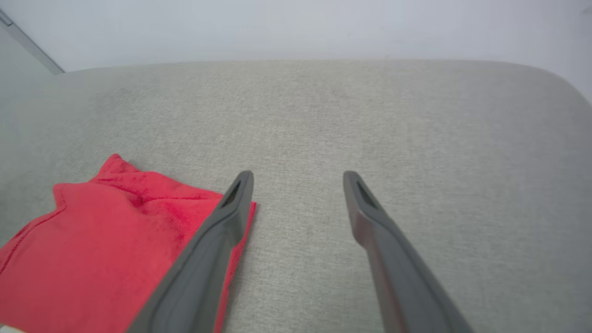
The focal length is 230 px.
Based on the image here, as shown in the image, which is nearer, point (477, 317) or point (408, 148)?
point (477, 317)

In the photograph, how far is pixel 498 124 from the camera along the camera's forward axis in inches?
10.09

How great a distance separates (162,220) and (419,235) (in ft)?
0.78

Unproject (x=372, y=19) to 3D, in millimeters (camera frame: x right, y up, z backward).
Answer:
(156, 295, -456)

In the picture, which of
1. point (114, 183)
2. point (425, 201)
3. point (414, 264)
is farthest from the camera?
point (114, 183)

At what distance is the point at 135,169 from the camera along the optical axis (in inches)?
10.23

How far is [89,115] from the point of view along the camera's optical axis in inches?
14.20

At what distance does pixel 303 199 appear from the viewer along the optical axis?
0.740 feet

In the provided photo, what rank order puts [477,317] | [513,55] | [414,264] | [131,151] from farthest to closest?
[513,55]
[131,151]
[477,317]
[414,264]

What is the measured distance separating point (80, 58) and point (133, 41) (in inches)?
10.14

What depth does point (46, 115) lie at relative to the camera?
0.39m

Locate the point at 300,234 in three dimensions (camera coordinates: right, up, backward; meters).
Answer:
(0.005, -0.065, -0.208)

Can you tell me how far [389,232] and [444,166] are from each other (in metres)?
0.20

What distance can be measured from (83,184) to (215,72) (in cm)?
26.1

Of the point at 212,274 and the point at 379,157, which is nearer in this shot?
the point at 212,274

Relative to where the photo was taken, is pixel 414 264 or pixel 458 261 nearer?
pixel 414 264

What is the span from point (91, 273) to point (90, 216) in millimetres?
62

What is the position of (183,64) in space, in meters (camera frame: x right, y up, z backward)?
(-0.221, 0.197, -0.444)

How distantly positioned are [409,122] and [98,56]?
0.90 m

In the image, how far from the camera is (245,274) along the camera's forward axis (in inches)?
7.74

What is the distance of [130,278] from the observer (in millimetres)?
188

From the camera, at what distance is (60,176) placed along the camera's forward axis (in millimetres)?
289

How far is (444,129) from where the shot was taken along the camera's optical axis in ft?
0.85
